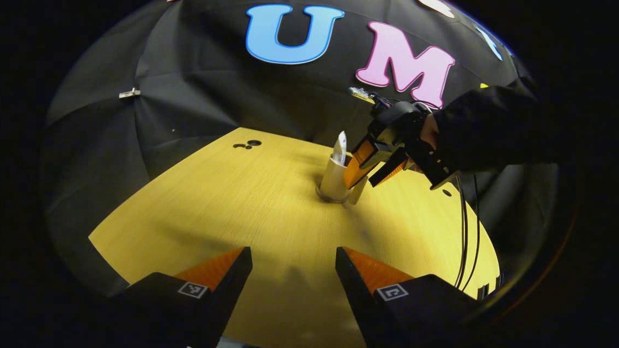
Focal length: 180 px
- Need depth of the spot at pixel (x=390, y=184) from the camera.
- roughly 52.9 centimeters
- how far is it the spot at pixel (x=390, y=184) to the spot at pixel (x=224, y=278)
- roughly 54.7 centimeters
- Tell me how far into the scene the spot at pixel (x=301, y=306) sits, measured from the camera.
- roughly 17.4 centimeters
